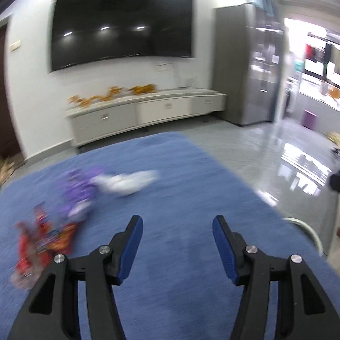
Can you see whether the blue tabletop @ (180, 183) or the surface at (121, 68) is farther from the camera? the surface at (121, 68)
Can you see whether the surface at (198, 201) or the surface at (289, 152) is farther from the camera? the surface at (289, 152)
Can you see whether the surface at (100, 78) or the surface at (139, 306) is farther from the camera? the surface at (100, 78)
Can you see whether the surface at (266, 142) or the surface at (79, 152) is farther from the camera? the surface at (266, 142)
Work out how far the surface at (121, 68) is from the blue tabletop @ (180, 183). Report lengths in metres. 1.57 metres
